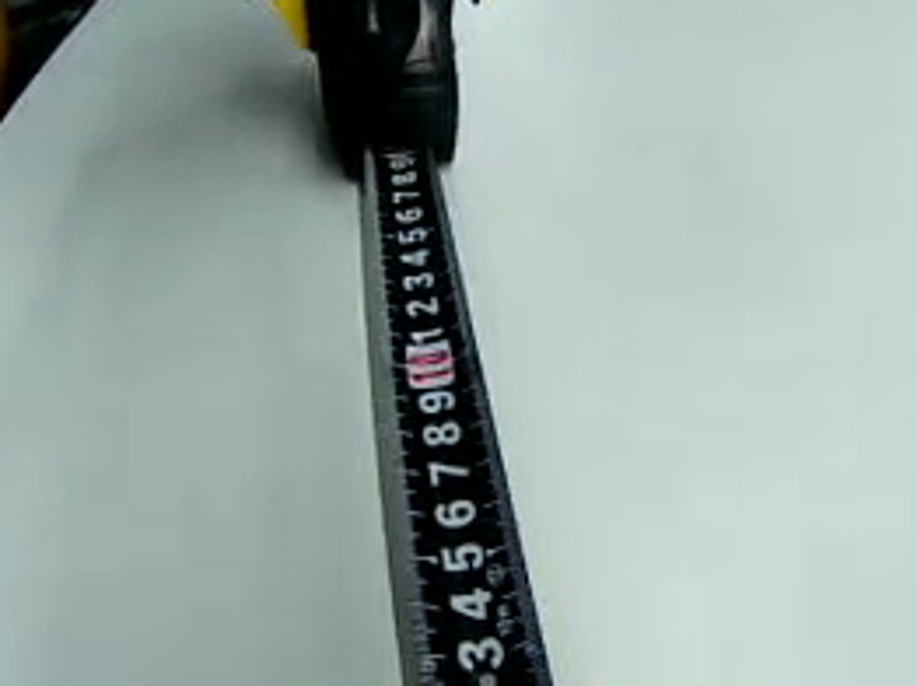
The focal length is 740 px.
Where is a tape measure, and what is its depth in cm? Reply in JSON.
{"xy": [474, 656], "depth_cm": 12.4}
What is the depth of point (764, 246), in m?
0.21
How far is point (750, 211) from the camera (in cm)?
21.8
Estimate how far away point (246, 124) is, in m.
0.27
